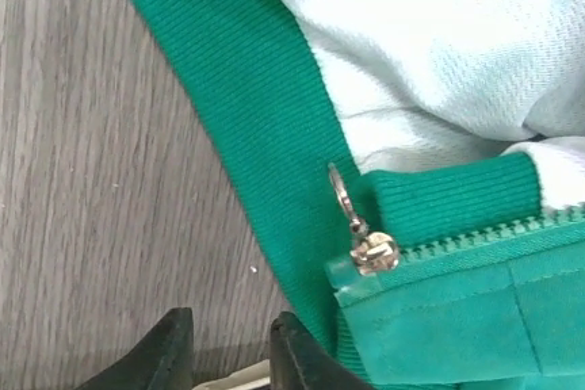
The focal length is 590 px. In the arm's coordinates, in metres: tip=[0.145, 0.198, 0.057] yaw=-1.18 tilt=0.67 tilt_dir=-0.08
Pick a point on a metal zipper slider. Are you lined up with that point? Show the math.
Metal zipper slider: pixel (375, 255)
Going straight down, the gripper lands at: (181, 265)
Error right in the image ≈ 0.041 m
Error up in the image ≈ 0.013 m
Image right, in the arm's axes = (cos(yaw), sin(yaw)) = (cos(-1.18), sin(-1.18)) = (0.381, -0.925)
Image up, in the arm's axes = (-sin(yaw), cos(yaw)) = (0.925, 0.381)
Move = error right * image right + error up * image up = 0.041 * (0.381, -0.925) + 0.013 * (0.925, 0.381) = (0.028, -0.033) m
Goal = tip + move = (0.145, 0.198) + (0.028, -0.033) = (0.173, 0.165) m
Length of the move = sqrt(0.028^2 + (-0.033)^2) = 0.043 m
Lined up (within 0.02 m)? 0.043 >= 0.02, so no
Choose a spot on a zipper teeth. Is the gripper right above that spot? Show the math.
Zipper teeth: pixel (568, 217)
Going straight down, the gripper lands at: (181, 265)
Error right in the image ≈ 0.080 m
Error up in the image ≈ 0.026 m
Image right, in the arm's axes = (cos(yaw), sin(yaw)) = (cos(-1.18), sin(-1.18)) = (0.381, -0.925)
Image up, in the arm's axes = (-sin(yaw), cos(yaw)) = (0.925, 0.381)
Move = error right * image right + error up * image up = 0.080 * (0.381, -0.925) + 0.026 * (0.925, 0.381) = (0.055, -0.064) m
Goal = tip + move = (0.145, 0.198) + (0.055, -0.064) = (0.200, 0.134) m
Length of the move = sqrt(0.055^2 + (-0.064)^2) = 0.084 m
Lined up (within 0.02 m)? 0.084 >= 0.02, so no
